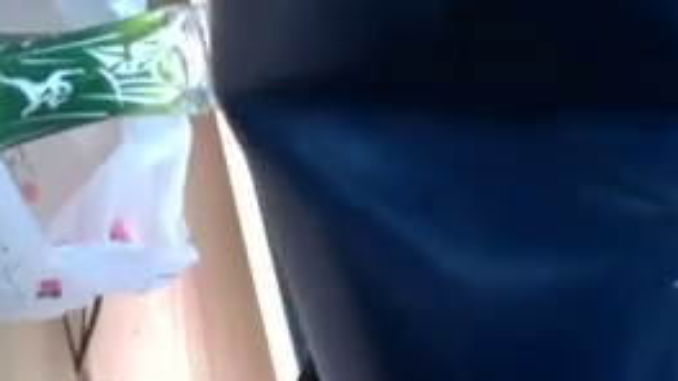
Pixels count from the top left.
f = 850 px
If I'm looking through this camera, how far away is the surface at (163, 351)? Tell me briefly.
Approximately 0.807 m.
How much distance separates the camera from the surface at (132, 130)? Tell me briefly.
The camera is 0.653 m from the surface at (132, 130).
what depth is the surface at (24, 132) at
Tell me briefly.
Roughly 0.553 m from the viewpoint.
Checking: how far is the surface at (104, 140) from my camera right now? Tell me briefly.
Estimated at 0.652 m.
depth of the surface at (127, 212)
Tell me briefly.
0.659 m.
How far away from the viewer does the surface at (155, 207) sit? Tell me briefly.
Somewhere near 0.651 m.
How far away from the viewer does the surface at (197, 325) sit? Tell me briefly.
Roughly 0.821 m from the viewpoint.
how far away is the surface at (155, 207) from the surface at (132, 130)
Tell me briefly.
It's about 0.059 m.
